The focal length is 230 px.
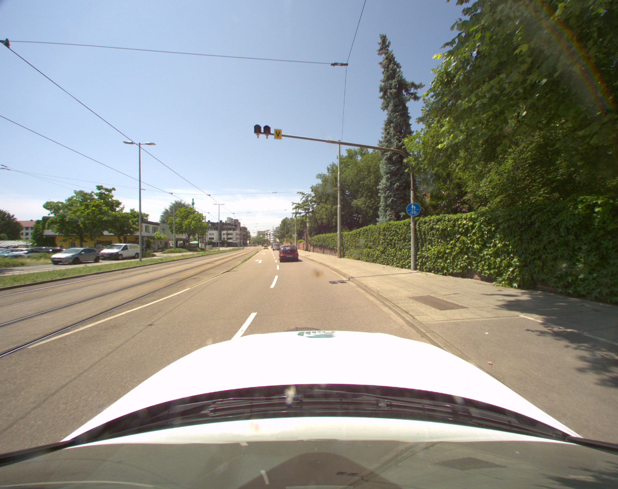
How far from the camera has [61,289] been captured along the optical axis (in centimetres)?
857

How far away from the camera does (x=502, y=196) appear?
12.3 m

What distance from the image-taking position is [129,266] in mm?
16116

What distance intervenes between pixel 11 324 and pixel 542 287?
12191mm

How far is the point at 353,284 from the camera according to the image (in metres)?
8.49

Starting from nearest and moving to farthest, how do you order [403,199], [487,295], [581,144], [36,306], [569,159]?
[581,144] → [569,159] → [487,295] → [36,306] → [403,199]

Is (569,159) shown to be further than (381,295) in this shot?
No

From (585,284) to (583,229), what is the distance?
1.15 meters

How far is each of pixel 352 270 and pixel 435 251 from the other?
12.5ft

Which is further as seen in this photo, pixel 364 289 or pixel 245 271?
pixel 245 271

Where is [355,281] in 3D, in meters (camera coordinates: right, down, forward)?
(1.54, 1.39, 8.54)

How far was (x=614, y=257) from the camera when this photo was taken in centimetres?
451

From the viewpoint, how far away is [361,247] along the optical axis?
55.4 ft

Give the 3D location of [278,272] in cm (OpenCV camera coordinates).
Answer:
(-193, 160, 1287)

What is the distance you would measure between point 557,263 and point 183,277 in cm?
1392

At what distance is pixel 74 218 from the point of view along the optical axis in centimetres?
2712

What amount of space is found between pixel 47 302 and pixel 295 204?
3724cm

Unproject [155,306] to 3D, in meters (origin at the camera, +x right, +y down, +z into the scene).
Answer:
(-4.14, 1.63, 6.05)

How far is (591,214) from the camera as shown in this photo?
4.81m

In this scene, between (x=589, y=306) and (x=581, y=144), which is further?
(x=589, y=306)

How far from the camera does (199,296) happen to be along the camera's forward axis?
23.2ft

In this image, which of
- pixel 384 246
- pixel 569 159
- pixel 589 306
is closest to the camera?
pixel 569 159

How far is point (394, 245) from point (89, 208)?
3635cm
